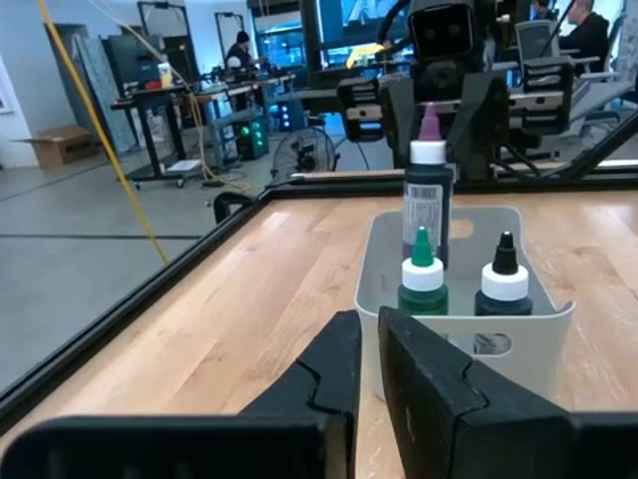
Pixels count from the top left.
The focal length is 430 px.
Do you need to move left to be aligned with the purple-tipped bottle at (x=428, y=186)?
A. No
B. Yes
A

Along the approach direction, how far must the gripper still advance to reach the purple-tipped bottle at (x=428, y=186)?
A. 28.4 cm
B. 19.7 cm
B

